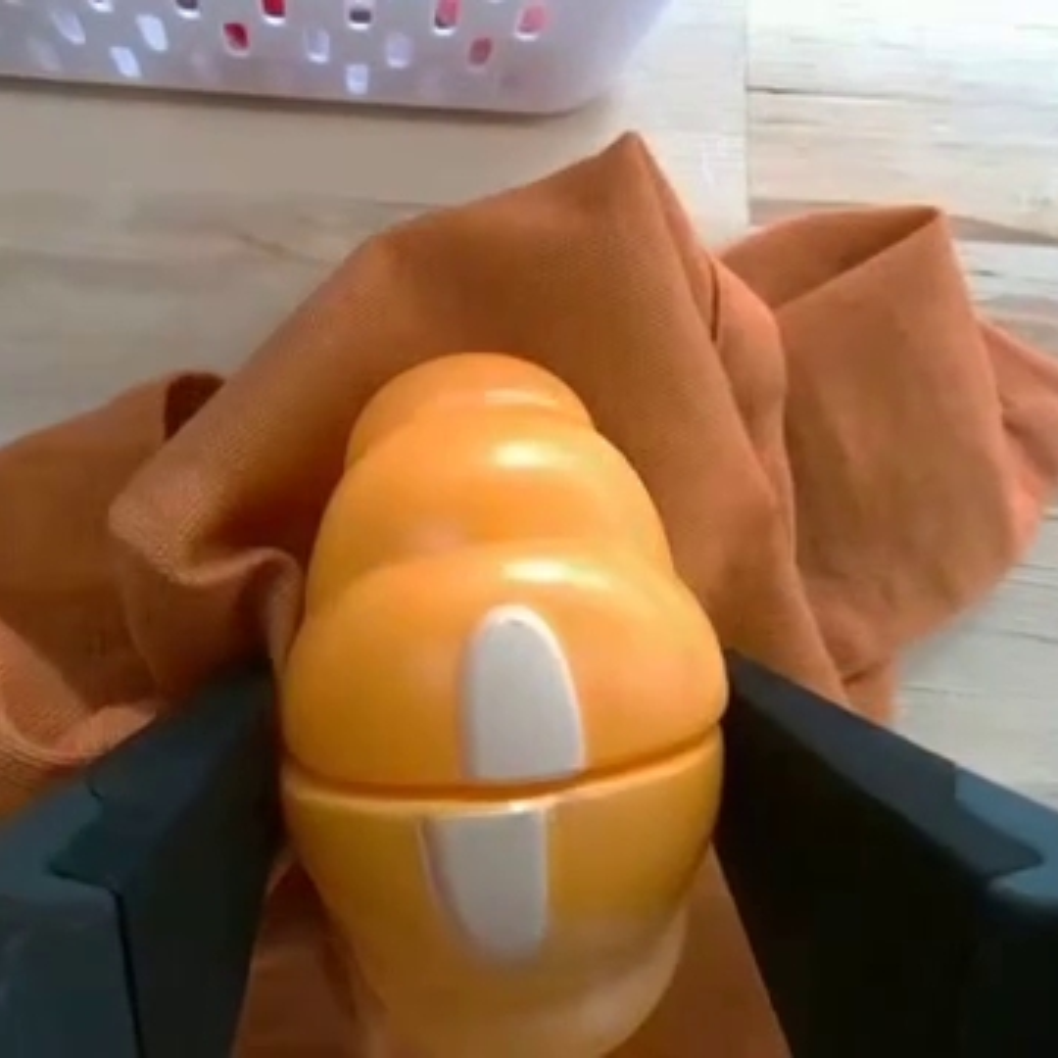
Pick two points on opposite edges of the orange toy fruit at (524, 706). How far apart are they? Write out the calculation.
Real size ≈ 3.9 cm
Endpoints: (283, 706), (721, 706)
Size in pixels = 721 - 283 = 438 px
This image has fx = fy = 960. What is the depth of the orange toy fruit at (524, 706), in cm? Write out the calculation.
Depth = focal length · real size / size in pixels = 960 · 3.9 / 438 = 8.5 cm
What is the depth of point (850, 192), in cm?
15.7
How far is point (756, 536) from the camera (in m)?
0.12
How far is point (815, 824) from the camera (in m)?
0.08
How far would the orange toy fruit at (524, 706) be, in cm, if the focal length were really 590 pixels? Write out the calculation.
Depth = focal length · real size / size in pixels = 590 · 3.9 / 438 = 5.3 cm
